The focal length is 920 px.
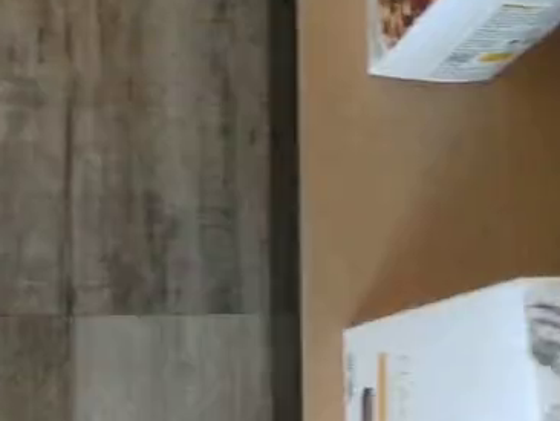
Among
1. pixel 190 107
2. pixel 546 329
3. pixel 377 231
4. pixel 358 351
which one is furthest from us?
pixel 190 107

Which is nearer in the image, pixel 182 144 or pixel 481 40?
pixel 481 40

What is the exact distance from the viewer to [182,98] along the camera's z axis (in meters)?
0.482

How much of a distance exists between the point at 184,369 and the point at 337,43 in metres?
0.174

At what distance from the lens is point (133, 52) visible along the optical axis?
1.580 feet

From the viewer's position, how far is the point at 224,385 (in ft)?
1.499

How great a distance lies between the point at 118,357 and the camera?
1.475 ft

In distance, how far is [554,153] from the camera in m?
0.430

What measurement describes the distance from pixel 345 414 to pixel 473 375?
146 mm

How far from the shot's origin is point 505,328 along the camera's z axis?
23.2cm

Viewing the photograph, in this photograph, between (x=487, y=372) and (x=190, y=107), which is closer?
(x=487, y=372)

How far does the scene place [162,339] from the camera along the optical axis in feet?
1.494

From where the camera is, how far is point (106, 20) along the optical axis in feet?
1.582

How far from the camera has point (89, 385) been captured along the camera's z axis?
0.444 m

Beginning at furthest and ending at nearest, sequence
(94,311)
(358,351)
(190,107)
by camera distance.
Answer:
(190,107) > (94,311) > (358,351)

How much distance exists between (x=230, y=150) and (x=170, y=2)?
0.088 meters

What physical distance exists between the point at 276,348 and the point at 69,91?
0.169 m

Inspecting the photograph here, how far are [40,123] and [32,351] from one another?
11.5 cm

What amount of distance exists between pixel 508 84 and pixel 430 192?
6.5 cm

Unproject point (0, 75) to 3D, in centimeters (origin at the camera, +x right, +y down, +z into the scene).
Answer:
(-14.4, -6.9, 46.6)

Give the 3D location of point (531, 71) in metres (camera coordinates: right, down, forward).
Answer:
(0.116, -0.065, 0.436)

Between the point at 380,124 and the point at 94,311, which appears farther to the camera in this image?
the point at 94,311

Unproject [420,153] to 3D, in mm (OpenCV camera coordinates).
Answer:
(63, -26, 419)
